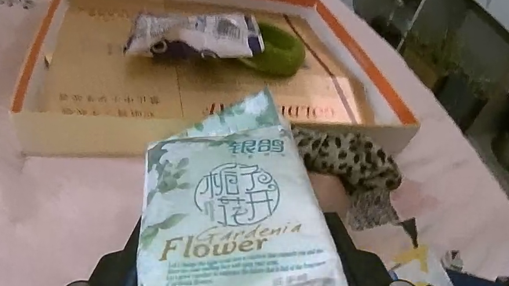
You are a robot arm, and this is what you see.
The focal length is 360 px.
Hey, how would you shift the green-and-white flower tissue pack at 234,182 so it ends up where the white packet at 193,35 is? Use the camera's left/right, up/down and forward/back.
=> Left 34 mm, up 88 mm, forward 158 mm
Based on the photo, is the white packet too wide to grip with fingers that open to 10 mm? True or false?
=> True
